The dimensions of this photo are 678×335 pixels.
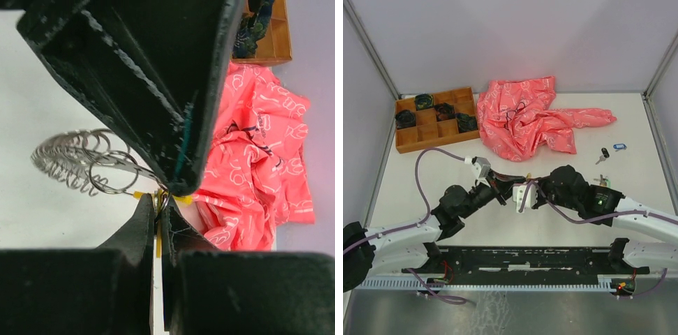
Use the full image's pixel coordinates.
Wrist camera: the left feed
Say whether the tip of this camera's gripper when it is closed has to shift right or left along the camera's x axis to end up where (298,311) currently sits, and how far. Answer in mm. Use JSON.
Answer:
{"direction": "right", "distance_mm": 19}

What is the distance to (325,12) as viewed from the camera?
587 mm

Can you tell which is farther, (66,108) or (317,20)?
(317,20)

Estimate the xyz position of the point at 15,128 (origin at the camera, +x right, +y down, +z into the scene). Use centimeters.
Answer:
(-15.8, -4.0, 27.9)

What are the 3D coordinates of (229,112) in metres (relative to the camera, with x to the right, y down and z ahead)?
(0.099, -0.088, 0.438)

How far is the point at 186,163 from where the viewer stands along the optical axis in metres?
0.107

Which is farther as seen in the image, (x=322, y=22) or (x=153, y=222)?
(x=322, y=22)

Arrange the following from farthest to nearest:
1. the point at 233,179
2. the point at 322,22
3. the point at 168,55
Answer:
the point at 322,22 > the point at 233,179 > the point at 168,55

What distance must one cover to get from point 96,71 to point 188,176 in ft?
0.172

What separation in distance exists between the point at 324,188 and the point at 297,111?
18.5 centimetres

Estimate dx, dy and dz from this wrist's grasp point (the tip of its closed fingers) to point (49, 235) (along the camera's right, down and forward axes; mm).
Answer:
(-127, 59, 152)

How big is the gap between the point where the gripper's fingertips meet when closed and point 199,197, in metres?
0.248

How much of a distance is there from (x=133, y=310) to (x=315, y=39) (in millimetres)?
716

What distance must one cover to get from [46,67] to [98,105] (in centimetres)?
2.1

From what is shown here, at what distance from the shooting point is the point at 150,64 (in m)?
0.089

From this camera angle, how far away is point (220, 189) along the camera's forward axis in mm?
412

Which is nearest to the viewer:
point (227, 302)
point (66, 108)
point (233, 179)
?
point (227, 302)

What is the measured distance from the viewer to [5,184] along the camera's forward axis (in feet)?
0.892

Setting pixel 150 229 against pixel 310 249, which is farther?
pixel 310 249

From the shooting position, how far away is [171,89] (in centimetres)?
9.2

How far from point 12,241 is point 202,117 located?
267 millimetres

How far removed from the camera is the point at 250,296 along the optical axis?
1.21 inches

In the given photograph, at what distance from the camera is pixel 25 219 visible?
0.284 meters

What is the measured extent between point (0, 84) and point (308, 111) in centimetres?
60.9

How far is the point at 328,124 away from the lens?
599mm

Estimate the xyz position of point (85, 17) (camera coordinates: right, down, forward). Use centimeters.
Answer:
(-2.4, -4.4, 7.8)

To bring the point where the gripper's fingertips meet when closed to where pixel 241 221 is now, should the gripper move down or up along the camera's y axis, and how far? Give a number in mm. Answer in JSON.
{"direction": "down", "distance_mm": 76}
